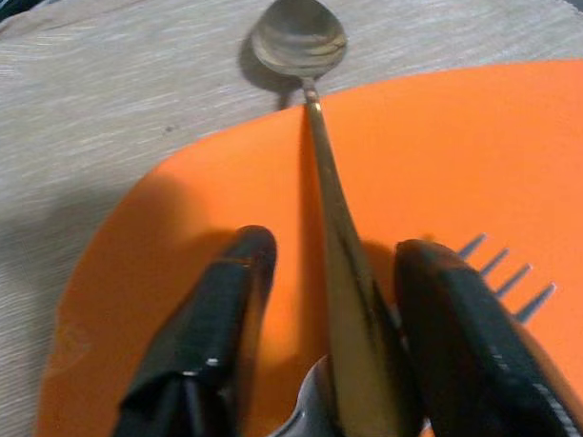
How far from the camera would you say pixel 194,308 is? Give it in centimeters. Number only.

6.5

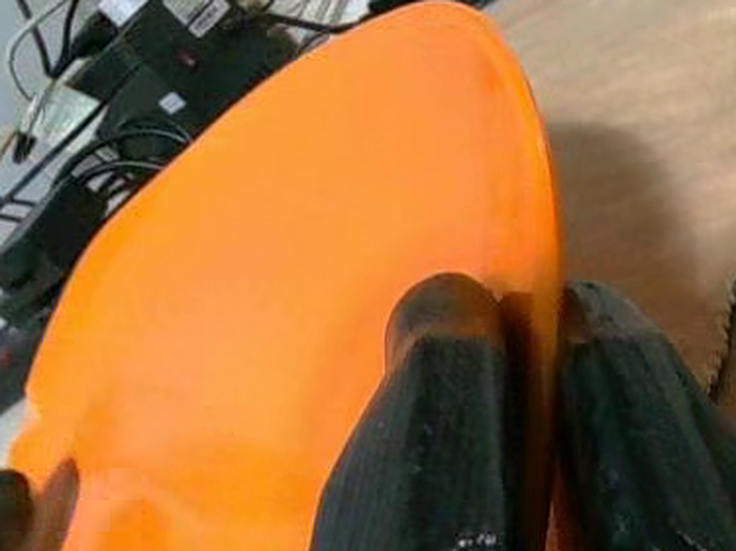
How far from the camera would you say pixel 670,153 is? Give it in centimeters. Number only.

18.9

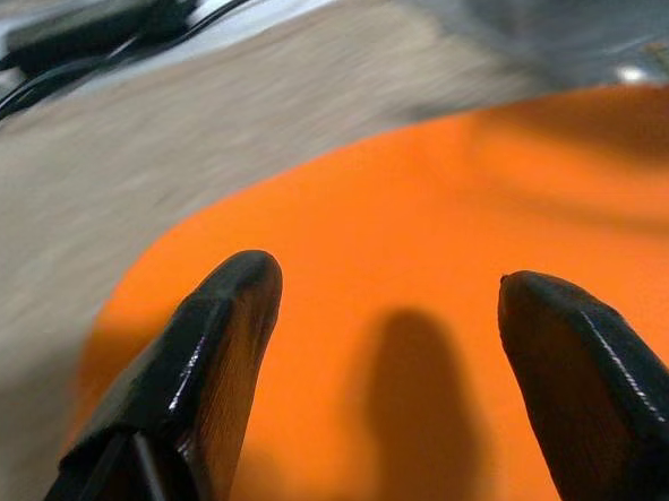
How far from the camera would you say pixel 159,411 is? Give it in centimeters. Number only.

5.9

